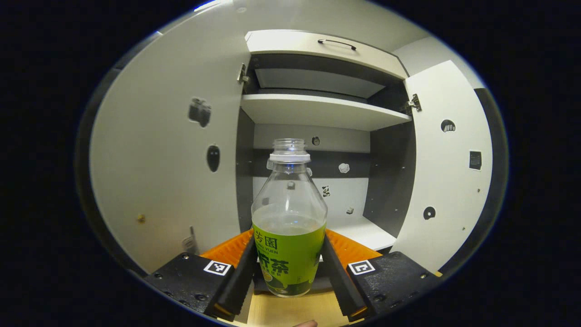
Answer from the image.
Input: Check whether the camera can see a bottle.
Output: Yes
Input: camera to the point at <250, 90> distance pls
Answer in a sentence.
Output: The depth is 34.9 centimetres.
